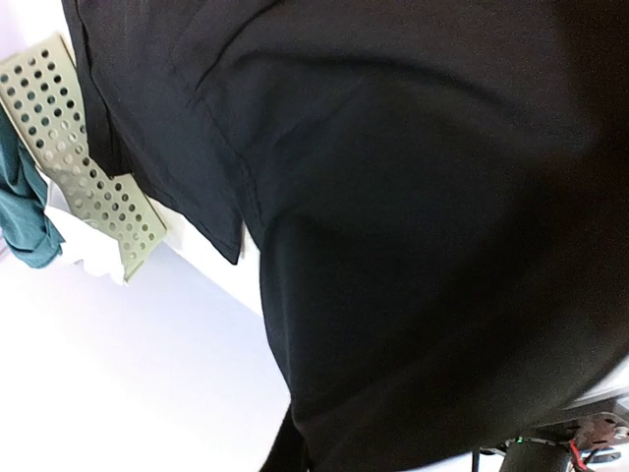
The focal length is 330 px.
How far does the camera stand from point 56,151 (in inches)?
9.90

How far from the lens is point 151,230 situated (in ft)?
1.20

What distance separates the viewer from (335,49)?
4.40 inches

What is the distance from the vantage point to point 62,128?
252mm

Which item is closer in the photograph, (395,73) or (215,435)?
(395,73)

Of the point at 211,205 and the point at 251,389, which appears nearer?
the point at 211,205

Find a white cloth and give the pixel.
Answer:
[93, 258]

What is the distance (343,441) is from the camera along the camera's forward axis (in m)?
0.07

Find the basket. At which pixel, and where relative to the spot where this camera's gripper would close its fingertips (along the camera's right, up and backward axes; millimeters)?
(80, 167), offset (-233, 116, -184)

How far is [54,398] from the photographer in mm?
335

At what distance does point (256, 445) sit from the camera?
361 millimetres

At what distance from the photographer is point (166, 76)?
0.598ft

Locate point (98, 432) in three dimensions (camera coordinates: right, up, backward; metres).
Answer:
(-0.284, -0.268, -0.326)

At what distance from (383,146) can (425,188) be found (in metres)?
0.02

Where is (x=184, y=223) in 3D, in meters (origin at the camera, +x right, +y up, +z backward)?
(-0.135, 0.007, -0.336)

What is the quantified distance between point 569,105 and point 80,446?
0.56m

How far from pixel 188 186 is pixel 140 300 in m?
0.28

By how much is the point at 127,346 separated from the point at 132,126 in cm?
31.6

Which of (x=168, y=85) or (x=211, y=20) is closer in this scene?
(x=211, y=20)
